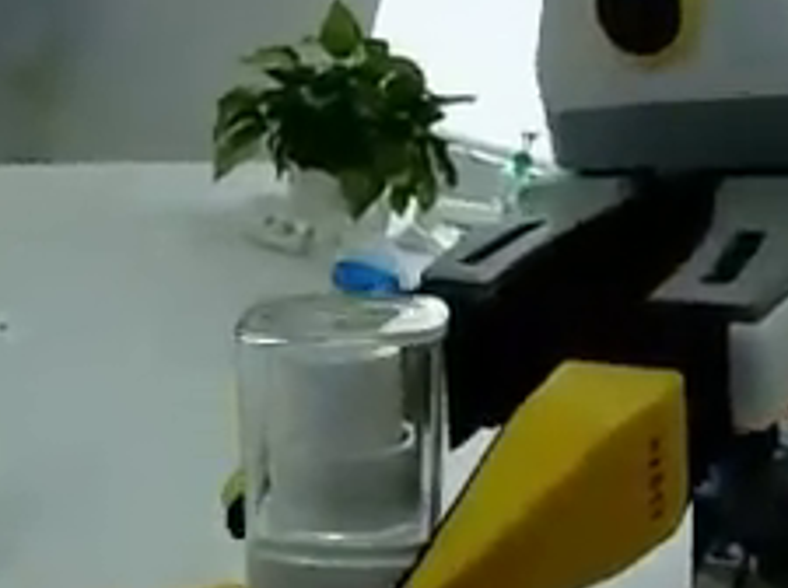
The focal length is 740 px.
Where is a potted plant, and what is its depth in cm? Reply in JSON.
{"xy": [344, 117], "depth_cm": 104.6}
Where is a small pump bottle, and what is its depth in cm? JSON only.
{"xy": [344, 425], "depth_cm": 9.2}
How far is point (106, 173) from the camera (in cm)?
133.1
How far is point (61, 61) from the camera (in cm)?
300.8
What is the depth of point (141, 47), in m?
2.859
